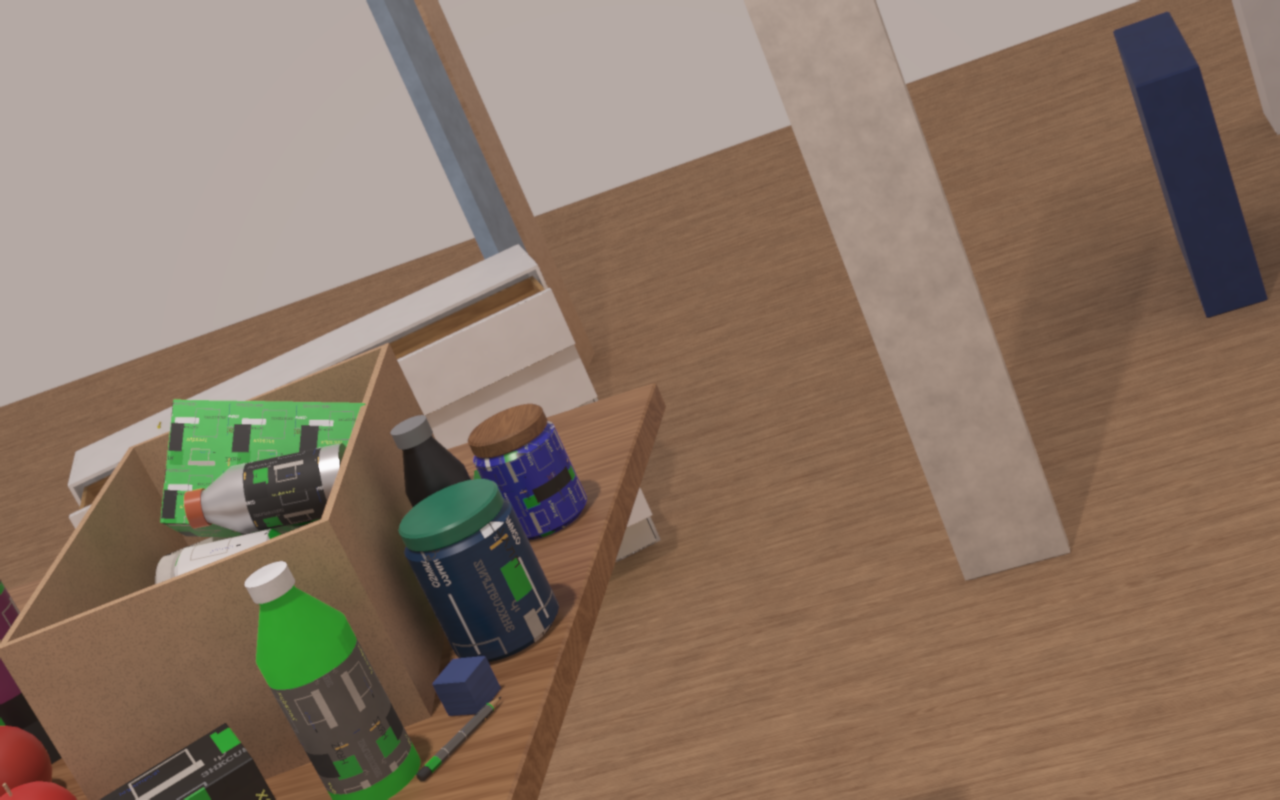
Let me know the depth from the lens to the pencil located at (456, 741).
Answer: It's about 1.22 m away.
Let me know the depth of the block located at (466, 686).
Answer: It's about 1.24 m away.
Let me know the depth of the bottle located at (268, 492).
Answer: It's about 1.36 m away.
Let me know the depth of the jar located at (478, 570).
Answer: It's about 1.28 m away.
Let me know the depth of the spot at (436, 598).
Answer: It's about 1.30 m away.
